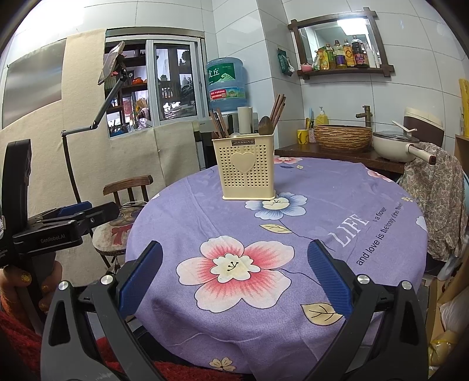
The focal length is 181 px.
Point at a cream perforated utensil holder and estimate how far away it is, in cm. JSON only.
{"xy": [248, 169], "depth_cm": 41.7}
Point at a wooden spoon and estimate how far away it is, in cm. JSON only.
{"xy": [264, 125], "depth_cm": 39.7}
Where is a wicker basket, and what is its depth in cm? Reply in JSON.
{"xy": [343, 137], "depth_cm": 78.8}
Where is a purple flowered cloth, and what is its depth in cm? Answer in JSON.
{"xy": [322, 205], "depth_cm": 36.1}
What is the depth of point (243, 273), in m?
0.225
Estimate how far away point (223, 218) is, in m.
0.376
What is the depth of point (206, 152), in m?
1.300
